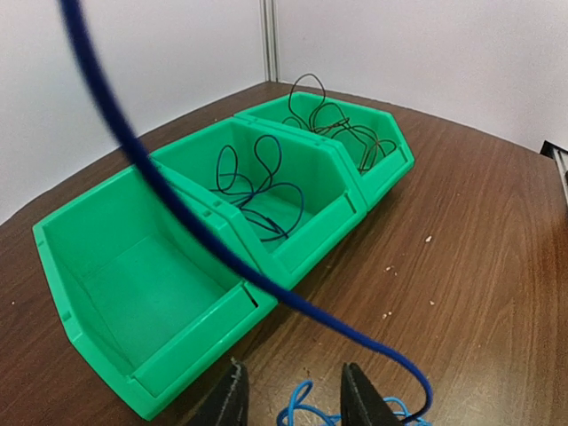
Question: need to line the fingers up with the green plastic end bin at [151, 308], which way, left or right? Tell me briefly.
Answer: Left, I think.

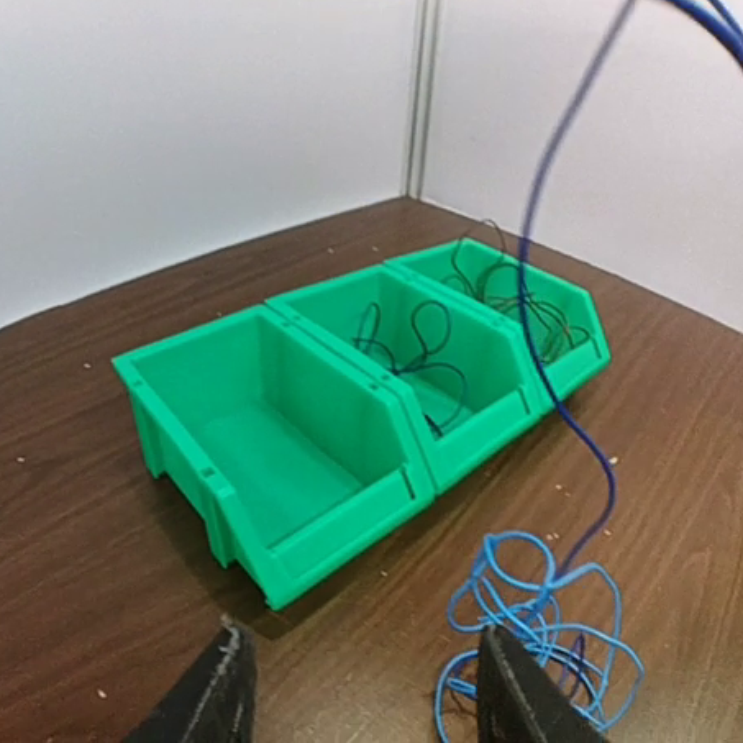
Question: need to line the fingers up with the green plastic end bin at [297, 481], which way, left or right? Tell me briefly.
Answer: Left, I think.

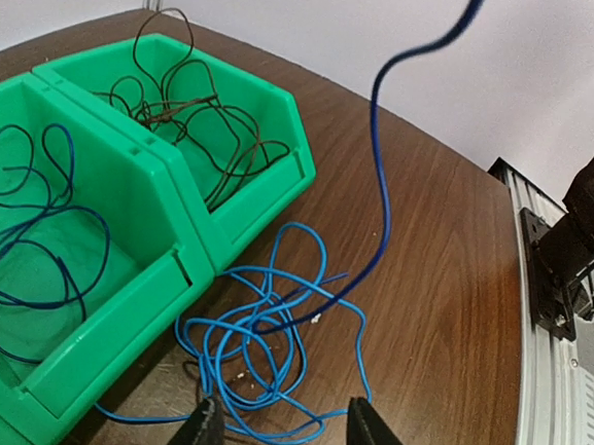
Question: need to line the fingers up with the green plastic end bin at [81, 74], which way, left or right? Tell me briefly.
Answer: Left, I think.

